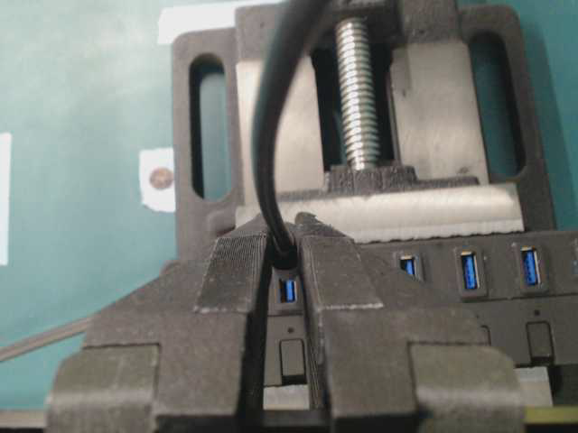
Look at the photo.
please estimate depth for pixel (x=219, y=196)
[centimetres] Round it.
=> The depth is 27 centimetres.
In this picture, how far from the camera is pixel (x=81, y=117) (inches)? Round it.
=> About 11 inches from the camera.
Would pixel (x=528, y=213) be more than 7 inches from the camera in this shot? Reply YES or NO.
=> YES
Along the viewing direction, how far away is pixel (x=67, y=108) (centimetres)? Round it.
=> It's roughly 28 centimetres from the lens.
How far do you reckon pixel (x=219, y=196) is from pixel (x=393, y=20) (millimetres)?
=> Close to 106 millimetres.
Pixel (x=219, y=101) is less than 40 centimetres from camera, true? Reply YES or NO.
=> YES
